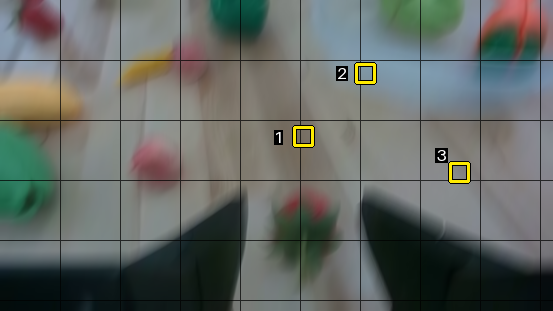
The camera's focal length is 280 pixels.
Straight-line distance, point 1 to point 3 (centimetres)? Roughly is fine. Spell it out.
ten centimetres
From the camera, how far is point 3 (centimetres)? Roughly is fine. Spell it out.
seventeen centimetres
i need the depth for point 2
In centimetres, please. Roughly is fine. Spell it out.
nineteen centimetres
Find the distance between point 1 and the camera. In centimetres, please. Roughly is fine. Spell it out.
twenty centimetres
